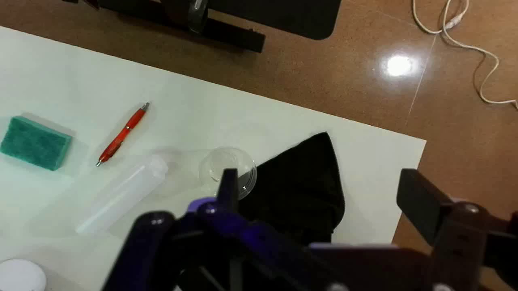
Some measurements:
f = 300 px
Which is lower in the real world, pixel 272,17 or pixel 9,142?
Of pixel 272,17 and pixel 9,142, pixel 9,142 is lower.
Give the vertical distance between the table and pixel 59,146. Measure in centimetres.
Relative to the table, the height of pixel 59,146 is 2.0 cm.
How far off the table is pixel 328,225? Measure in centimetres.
Pixel 328,225 is 7.0 cm above the table.
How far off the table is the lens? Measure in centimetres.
The lens's height over the table is 54.0 cm.
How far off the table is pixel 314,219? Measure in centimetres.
Relative to the table, the height of pixel 314,219 is 6.3 cm.
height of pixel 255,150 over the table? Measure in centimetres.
Measured up from the table, pixel 255,150 is at 0.0 cm.
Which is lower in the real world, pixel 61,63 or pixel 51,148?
Of pixel 61,63 and pixel 51,148, pixel 61,63 is lower.
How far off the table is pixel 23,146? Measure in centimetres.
Measured up from the table, pixel 23,146 is at 2.3 cm.
